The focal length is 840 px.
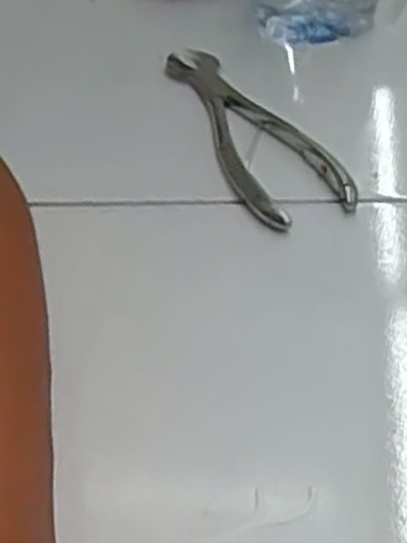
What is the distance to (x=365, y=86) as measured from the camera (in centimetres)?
69.4

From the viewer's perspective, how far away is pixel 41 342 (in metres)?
0.319

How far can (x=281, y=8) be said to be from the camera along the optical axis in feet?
1.915

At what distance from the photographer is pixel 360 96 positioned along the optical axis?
2.336 feet

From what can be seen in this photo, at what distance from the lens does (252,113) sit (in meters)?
0.497

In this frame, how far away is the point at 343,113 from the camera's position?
745 millimetres

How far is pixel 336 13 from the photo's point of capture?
0.577m

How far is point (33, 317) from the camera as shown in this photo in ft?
1.058
